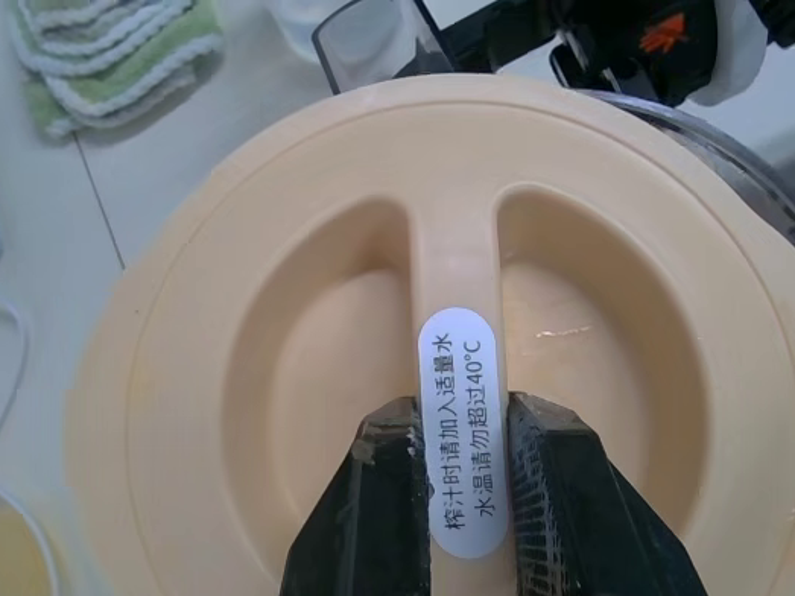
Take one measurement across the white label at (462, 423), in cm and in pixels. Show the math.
Physical size ≈ 4.2 cm
Endpoints: (454, 307), (472, 559)
Size in the image = sqrt((472 - 454)^2 + (559 - 307)^2) = 253 px
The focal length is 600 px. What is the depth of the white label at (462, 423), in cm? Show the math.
Depth = focal length * physical size / size in the image = 600 * 4.2 / 253 = 10.0 cm
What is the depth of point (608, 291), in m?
0.116
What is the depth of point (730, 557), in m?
0.099
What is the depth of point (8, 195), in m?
0.403
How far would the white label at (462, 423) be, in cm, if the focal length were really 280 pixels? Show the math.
Depth = focal length * physical size / size in the image = 280 * 4.2 / 253 = 4.6 cm
